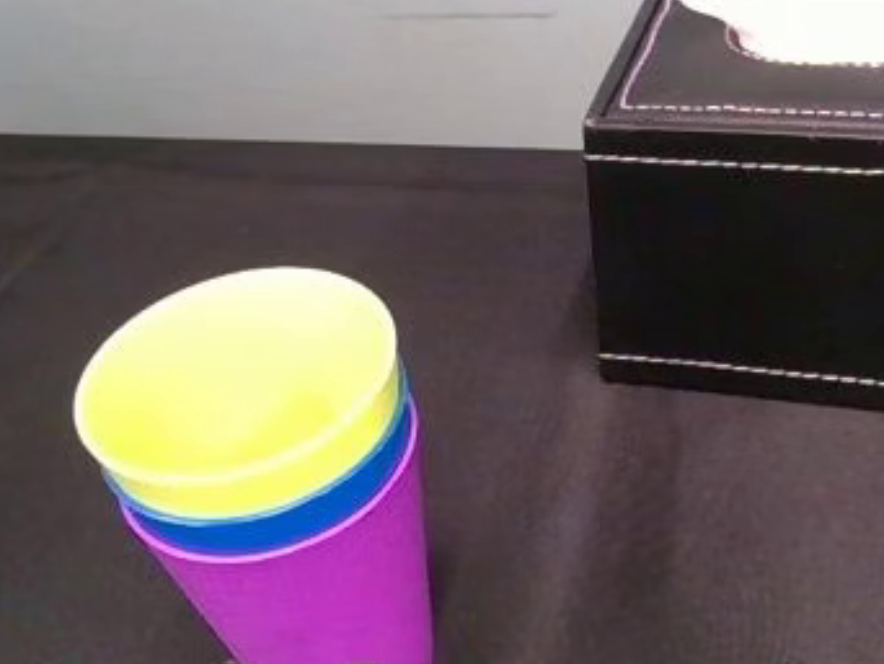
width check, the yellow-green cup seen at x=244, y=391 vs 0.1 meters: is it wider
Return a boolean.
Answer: false
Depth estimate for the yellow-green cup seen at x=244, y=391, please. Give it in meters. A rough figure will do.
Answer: 0.23
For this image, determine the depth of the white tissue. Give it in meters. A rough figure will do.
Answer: 0.30
